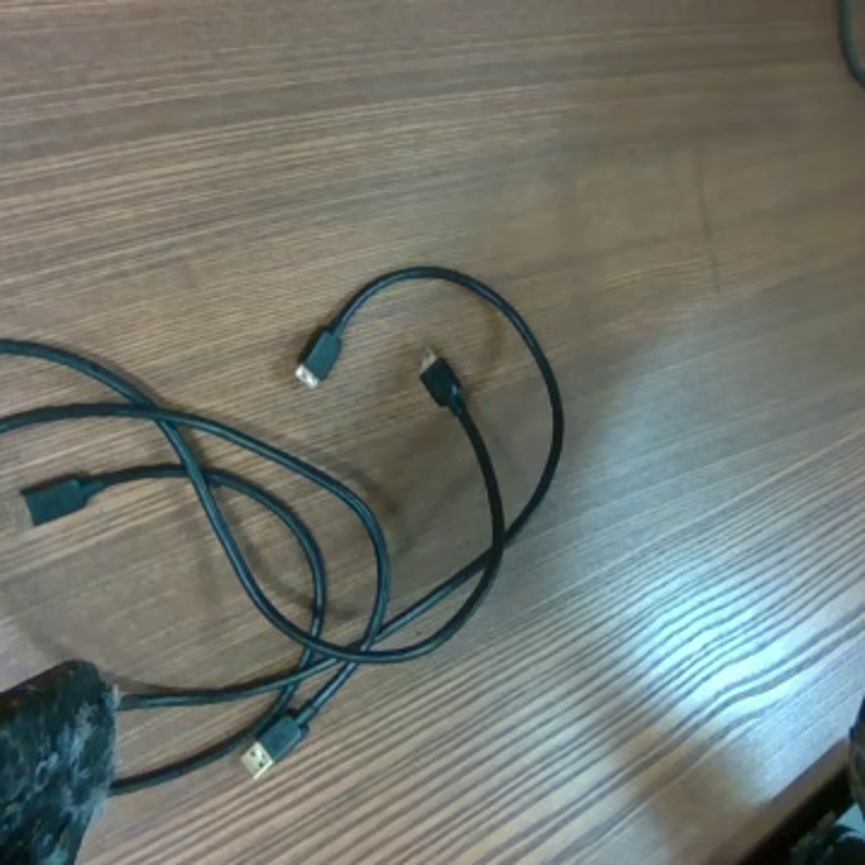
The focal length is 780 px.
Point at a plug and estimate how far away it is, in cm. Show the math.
Pixel: (284, 734)
Edge pixels: (249, 768), (296, 720)
Size in the image = sqrt((296 - 249)^2 + (768 - 720)^2) = 67 px
Actual size ≈ 3.1 cm
Depth = focal length * actual size / size in the image = 780 * 3.1 / 67 = 36.1 cm
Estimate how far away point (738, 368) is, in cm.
49.9
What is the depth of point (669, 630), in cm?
47.0
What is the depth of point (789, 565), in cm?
52.4
